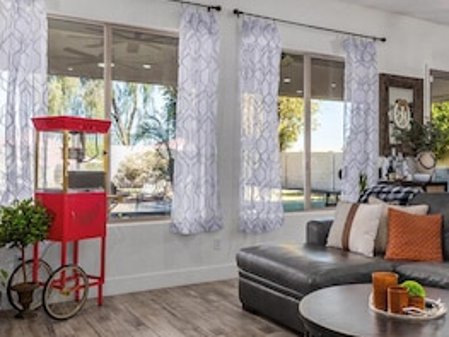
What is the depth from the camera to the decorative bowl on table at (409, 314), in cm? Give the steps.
Opposite edges: (370, 311), (446, 307)
Actual size parallel to the image plane ≈ 35.1 cm
Size in the image = √((446 - 370)² + (311 - 307)²) = 76 px
Focal length ≈ 510 px
Depth = focal length × actual size / size in the image = 510 × 35.1 / 76 = 235.5 cm
